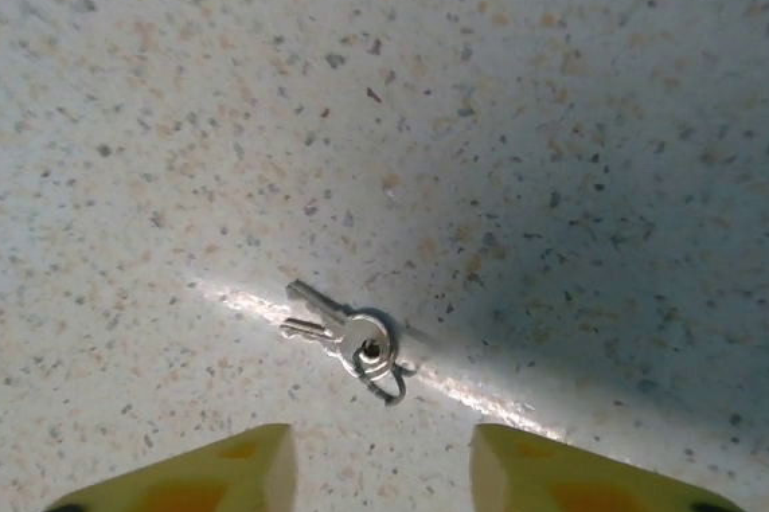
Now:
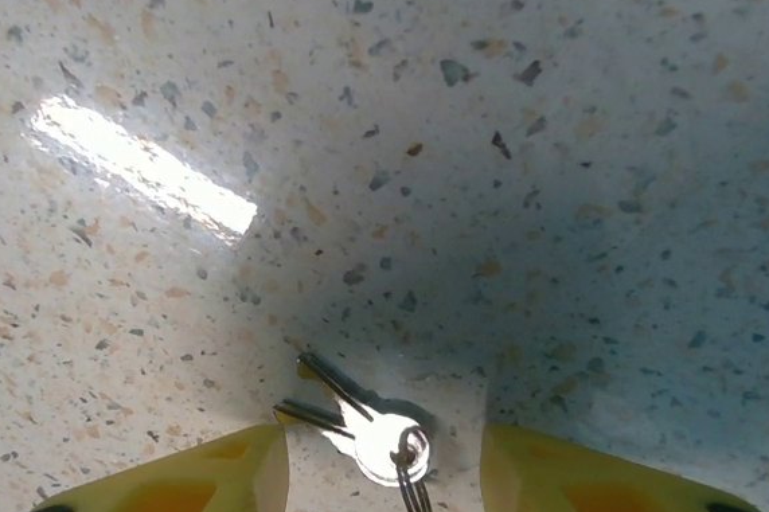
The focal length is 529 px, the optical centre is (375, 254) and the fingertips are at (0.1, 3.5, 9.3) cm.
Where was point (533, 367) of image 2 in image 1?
[446, 252]
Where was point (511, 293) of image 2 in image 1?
[411, 195]
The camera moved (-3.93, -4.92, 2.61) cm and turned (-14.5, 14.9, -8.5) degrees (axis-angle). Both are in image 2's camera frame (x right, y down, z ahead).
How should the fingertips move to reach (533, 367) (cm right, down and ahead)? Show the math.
Match in image 1: (446, 252)
Lens distortion: small
Corrected for the turn = (446, 252) rotated by (14.5, -14.9, 8.5) degrees = (317, 115)
Parallax in y = 115 - 367 = -252 px
Pixels from centre = 115 - 254 = -139 px
Depth = (focal length * move down - pixels from centre * move ahead) / parallax = (529 * (-4.92) - (-139) * 2.61) / (-252) = (-2602.68 - (-362.79)) / (-252) = -2239.89 / (-252) = 8.9 cm
Right of the camera = (x - centre x) * depth / focal length = (533 - 375) * 8.9 / 529 = 2.7 cm
Down from the camera = (y - centre y) * depth / focal length = (367 - 254) * 8.9 / 529 = 1.9 cm
Offset = (right, down, depth) - fingertips = (2.7, 1.9, 8.9) - (0.1, 3.5, 9.3) = (2.6, -1.6, -0.4) cm
Between the fingers? maybe
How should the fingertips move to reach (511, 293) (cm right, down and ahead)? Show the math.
Match in image 1: (411, 195)
Lens distortion: small
Corrected for the turn = (411, 195) rotated by (14.5, -14.9, 8.5) degrees = (289, 46)
Parallax in y = 46 - 293 = -247 px
Pixels from centre = 46 - 254 = -208 px
Depth = (focal length * move down - pixels from centre * move ahead) / parallax = (529 * (-4.92) - (-208) * 2.61) / (-247) = (-2602.68 - (-542.88)) / (-247) = -2059.8 / (-247) = 8.3 cm
Right of the camera = (x - centre x) * depth / focal length = (511 - 375) * 8.3 / 529 = 2.1 cm
Down from the camera = (y - centre y) * depth / focal length = (293 - 254) * 8.3 / 529 = 0.6 cm
Offset = (right, down, depth) - fingertips = (2.1, 0.6, 8.3) - (0.1, 3.5, 9.3) = (2.0, -2.9, -1.0) cm
Between the fingers? no
